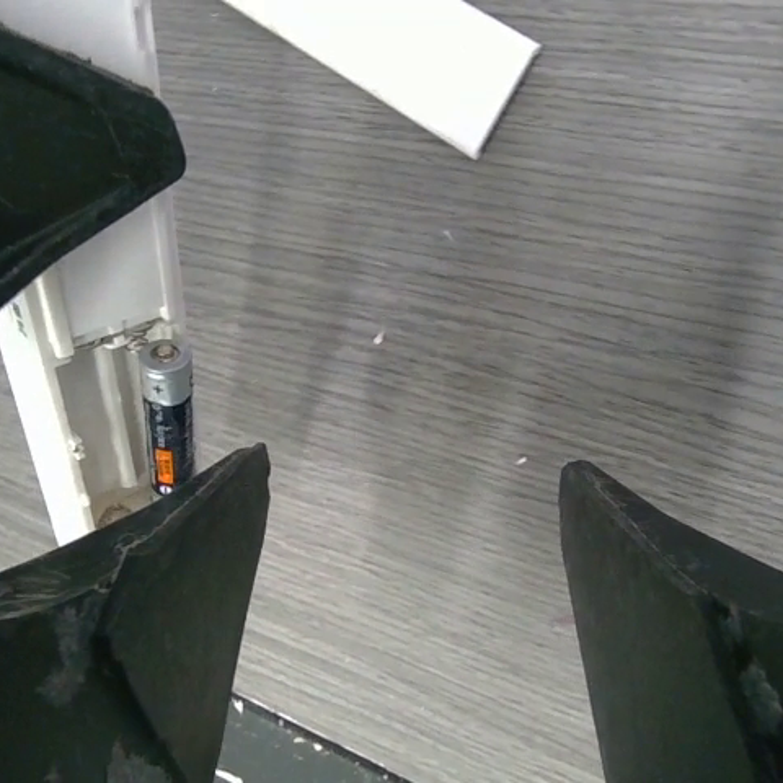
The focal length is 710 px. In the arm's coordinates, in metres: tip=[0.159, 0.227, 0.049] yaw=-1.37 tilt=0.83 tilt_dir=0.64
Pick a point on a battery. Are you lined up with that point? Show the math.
Battery: at (163, 358)
Where the gripper would land if it went straight down: (475, 439)
Offset right in the picture ≈ -0.035 m
Offset up in the picture ≈ 0.025 m
Picture right, in the arm's axes = (cos(yaw), sin(yaw)) = (cos(-1.37), sin(-1.37)) = (0.199, -0.980)
Picture up, in the arm's axes = (-sin(yaw), cos(yaw)) = (0.980, 0.199)
Move = offset right * picture right + offset up * picture up = -0.035 * (0.199, -0.980) + 0.025 * (0.980, 0.199) = (0.018, 0.039) m
New position = tip + move = (0.159, 0.227) + (0.018, 0.039) = (0.177, 0.266) m
Length of the move = sqrt(0.018^2 + 0.039^2) = 0.043 m
Lined up (within 0.02 m)? 0.043 >= 0.02, so no
